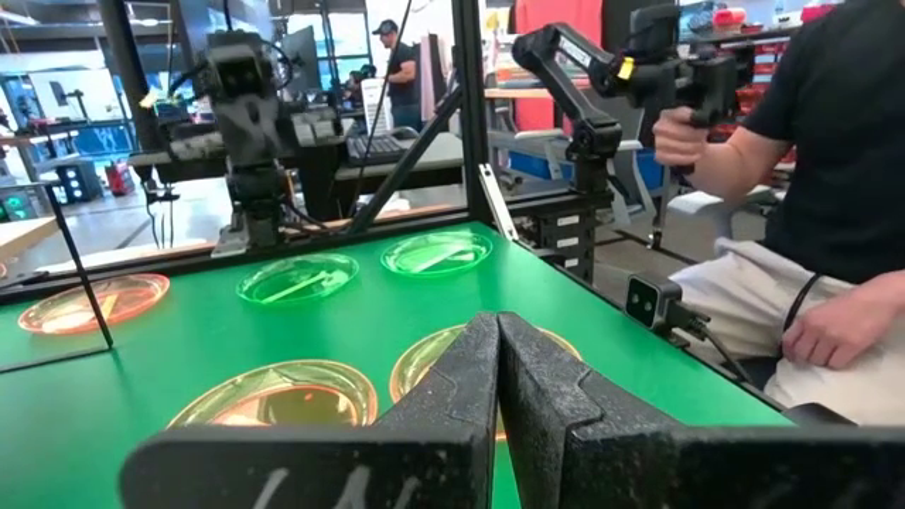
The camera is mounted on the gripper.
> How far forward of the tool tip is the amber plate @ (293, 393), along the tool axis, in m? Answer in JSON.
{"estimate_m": 0.220}
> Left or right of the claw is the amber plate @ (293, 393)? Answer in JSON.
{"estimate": "left"}
